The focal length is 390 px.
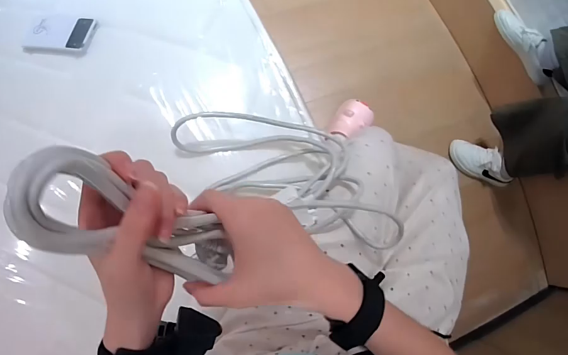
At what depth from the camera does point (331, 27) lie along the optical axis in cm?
116.7

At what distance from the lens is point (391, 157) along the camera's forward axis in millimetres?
546

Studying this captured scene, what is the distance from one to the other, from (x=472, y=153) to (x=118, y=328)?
3.485 feet

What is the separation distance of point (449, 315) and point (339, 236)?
19.2cm

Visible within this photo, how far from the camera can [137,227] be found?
0.209 m

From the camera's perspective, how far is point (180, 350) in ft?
0.925

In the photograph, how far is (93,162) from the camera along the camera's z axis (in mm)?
205

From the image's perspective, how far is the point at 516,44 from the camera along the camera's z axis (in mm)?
875

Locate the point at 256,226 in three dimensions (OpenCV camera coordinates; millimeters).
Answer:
(-20, 36, 282)

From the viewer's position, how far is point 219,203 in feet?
0.947

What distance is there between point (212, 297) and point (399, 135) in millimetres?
912

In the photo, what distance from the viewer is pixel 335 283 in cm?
28.6

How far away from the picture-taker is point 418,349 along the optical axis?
0.298 metres

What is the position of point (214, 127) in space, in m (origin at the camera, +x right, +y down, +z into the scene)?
(-0.098, -0.074, 0.553)

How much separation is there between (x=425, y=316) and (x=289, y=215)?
0.285 m

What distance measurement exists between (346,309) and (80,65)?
1.843 feet

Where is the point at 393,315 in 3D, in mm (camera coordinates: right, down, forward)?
(98, 115, 312)
